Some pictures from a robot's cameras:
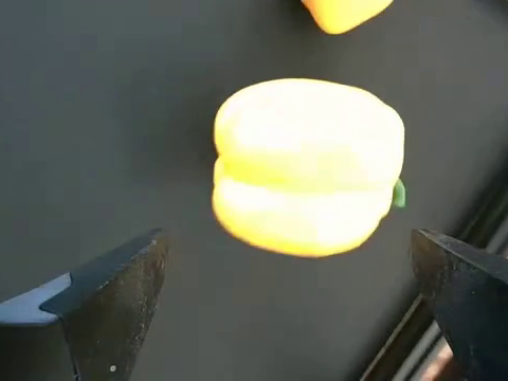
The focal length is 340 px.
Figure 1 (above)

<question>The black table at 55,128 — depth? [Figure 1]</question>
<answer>18.5cm</answer>
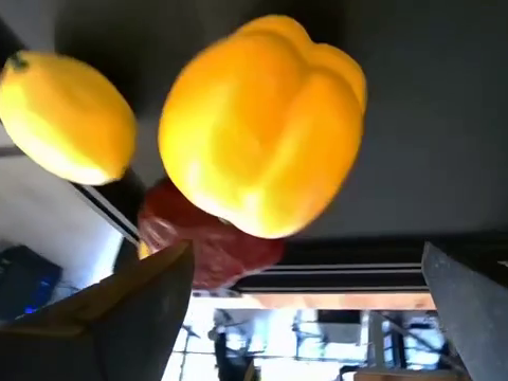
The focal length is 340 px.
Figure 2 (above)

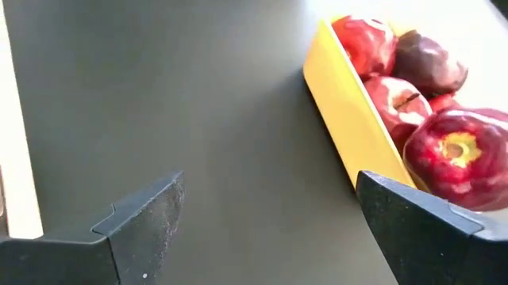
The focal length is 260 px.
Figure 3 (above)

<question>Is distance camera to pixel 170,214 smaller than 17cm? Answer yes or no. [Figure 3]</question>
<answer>yes</answer>
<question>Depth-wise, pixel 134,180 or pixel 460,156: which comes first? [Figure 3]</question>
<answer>pixel 460,156</answer>
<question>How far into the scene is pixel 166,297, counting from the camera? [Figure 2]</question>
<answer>8.6cm</answer>
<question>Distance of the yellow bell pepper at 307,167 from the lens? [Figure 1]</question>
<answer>11.7cm</answer>
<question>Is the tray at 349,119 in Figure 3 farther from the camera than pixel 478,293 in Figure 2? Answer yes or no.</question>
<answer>yes</answer>
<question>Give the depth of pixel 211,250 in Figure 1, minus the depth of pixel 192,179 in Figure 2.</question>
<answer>9.3cm</answer>
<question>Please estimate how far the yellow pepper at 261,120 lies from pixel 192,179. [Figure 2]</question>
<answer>3.1cm</answer>
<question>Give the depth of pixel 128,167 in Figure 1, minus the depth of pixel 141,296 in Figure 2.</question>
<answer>12.1cm</answer>
